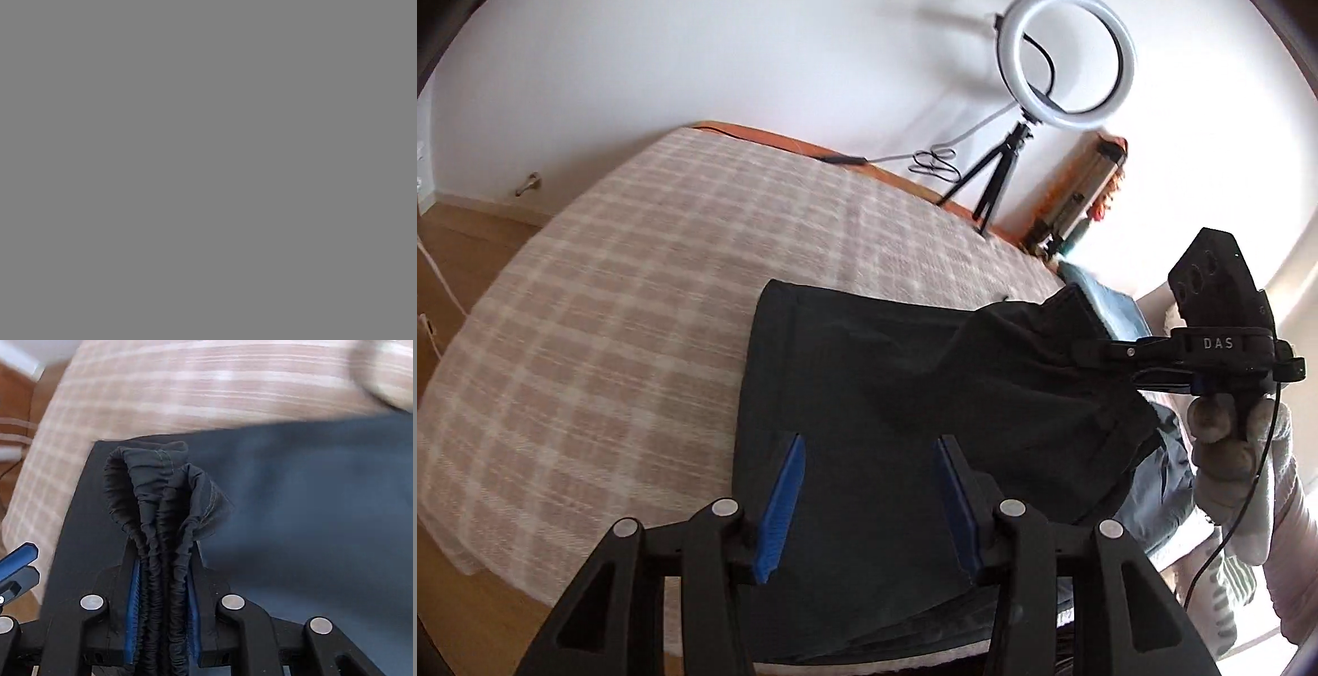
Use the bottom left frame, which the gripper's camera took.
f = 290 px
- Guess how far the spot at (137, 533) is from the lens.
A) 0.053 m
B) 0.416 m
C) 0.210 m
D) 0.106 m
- D)
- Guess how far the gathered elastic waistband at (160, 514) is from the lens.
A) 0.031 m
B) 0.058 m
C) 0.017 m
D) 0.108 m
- D)
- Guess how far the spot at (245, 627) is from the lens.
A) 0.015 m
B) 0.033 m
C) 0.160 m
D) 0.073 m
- D)
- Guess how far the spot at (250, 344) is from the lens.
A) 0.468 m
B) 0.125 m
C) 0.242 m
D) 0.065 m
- C)
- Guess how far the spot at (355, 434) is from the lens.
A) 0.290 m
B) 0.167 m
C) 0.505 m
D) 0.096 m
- B)
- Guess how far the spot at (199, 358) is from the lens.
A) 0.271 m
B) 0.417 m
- A)
